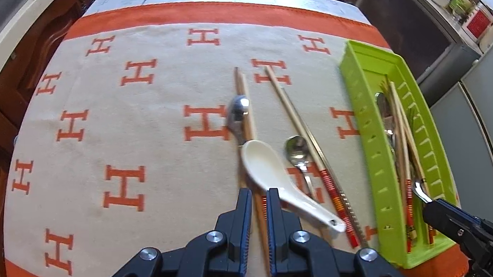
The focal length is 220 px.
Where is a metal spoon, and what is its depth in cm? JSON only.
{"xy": [237, 109], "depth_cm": 22.7}
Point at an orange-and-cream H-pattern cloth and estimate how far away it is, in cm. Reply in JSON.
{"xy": [125, 157], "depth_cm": 18.9}
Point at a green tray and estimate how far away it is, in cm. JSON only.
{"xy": [373, 72], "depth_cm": 31.8}
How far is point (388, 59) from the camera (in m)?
0.298
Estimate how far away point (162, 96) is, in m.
0.229
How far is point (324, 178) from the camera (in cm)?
21.3
